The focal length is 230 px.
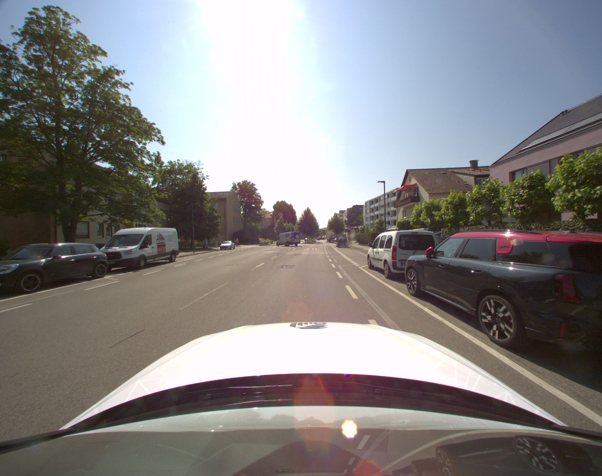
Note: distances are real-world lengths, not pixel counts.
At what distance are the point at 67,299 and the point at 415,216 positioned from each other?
61.5ft

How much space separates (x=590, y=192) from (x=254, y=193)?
72226 mm

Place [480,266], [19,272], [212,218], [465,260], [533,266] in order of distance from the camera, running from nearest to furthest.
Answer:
[533,266] → [480,266] → [465,260] → [19,272] → [212,218]

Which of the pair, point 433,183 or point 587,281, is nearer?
point 587,281

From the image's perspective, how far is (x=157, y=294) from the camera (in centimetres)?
637

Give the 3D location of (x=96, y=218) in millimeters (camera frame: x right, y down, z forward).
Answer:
(-21242, -1813, 22886)

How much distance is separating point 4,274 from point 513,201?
17187mm

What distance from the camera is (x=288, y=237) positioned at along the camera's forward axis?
40.7m

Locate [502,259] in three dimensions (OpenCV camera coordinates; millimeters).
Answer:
(2812, 328, 3212)

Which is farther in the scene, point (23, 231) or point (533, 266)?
point (23, 231)

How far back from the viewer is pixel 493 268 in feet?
10.7

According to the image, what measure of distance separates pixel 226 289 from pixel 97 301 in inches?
124

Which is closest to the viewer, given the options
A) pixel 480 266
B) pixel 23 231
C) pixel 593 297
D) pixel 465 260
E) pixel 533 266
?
pixel 593 297

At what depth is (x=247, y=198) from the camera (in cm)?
7864

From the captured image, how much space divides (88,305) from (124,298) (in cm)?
70

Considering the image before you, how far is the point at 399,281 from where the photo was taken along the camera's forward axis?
763cm

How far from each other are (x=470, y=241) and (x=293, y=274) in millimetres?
6462

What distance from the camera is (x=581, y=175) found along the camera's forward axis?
6270 millimetres

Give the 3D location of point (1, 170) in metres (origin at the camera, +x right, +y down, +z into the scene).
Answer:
(-21.01, -4.49, 15.58)

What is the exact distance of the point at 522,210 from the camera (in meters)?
8.39

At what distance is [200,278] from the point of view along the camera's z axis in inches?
351

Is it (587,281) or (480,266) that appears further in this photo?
(480,266)

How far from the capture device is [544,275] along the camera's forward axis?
269cm
